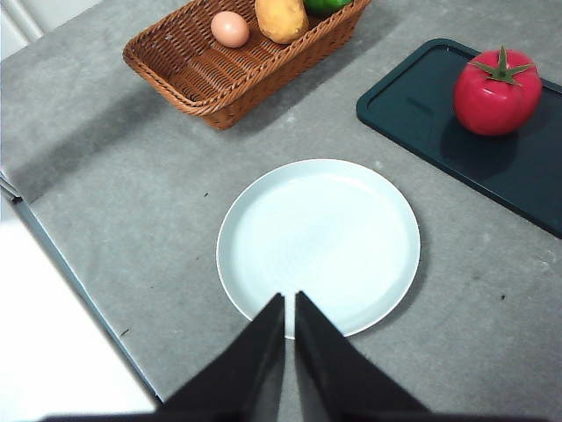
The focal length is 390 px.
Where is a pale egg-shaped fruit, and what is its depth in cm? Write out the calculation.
Position in the image: (229, 26)
Edges: (212, 29), (248, 29)
Apparent size = 248 - 212 = 36 px
Actual size ≈ 4.9 cm
Distance from the camera = focal length * actual size / apparent size = 390 * 4.9 / 36 = 53.1 cm
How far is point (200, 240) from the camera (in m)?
0.404
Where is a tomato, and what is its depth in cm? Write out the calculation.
Position in the image: (498, 87)
Edges: (460, 73), (533, 110)
Apparent size = sqrt((533 - 460)^2 + (110 - 73)^2) = 82 px
Actual size ≈ 7.4 cm
Distance from the camera = focal length * actual size / apparent size = 390 * 7.4 / 82 = 35.2 cm
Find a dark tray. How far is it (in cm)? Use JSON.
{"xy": [514, 167], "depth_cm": 38.3}
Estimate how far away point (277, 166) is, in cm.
43.8
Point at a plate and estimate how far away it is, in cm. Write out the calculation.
Position in the image: (325, 229)
Edges: (216, 252), (419, 243)
Apparent size = sqrt((419 - 216)^2 + (252 - 243)^2) = 203 px
Actual size ≈ 18.4 cm
Distance from the camera = focal length * actual size / apparent size = 390 * 18.4 / 203 = 35.3 cm
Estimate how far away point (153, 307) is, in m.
0.373
